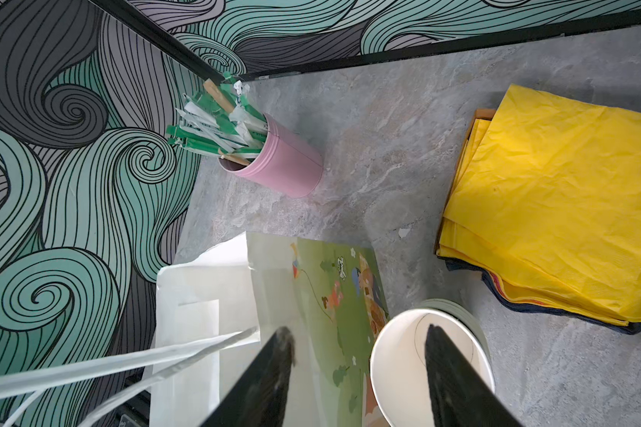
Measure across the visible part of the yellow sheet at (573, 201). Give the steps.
Physical span ≈ 23.8 cm
Endpoints: (550, 313), (593, 105)
Span in the image = √((593 - 550)² + (313 - 105)²) = 212 px
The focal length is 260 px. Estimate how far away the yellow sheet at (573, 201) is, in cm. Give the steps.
Distance from the camera = focal length × physical span / span in the image = 260 × 23.8 / 212 = 29.2 cm
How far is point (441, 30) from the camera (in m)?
0.472
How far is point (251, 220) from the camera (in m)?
0.550
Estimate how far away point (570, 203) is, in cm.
30.7
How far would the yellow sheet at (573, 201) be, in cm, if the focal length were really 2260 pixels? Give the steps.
Distance from the camera = focal length × physical span / span in the image = 2260 × 23.8 / 212 = 253.7 cm
